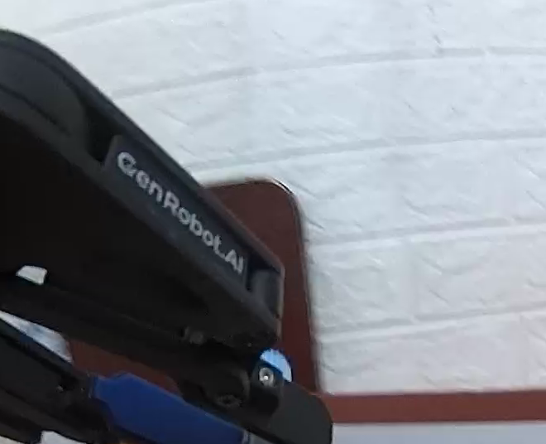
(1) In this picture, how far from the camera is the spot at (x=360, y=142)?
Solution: I'd estimate 49.9 centimetres.
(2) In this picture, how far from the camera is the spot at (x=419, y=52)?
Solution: I'd estimate 49.8 centimetres.
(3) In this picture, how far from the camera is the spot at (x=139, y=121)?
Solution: I'd estimate 50.3 centimetres.
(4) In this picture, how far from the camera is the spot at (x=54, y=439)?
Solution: I'd estimate 47.9 centimetres.
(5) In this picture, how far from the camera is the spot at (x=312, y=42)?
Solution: I'd estimate 50.1 centimetres.
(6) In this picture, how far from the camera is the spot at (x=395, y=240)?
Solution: I'd estimate 49.7 centimetres.
